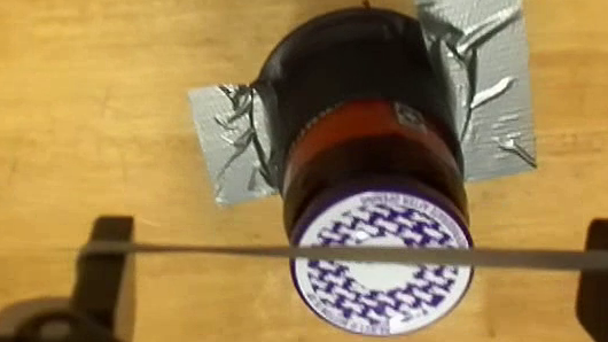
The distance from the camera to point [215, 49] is 16.4 inches.
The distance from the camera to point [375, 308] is 13.1 inches.
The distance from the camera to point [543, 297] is 19.5 inches.
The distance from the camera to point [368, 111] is 13.3 inches.
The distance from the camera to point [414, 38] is 16.1 inches.
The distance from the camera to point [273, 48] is 16.4 inches.
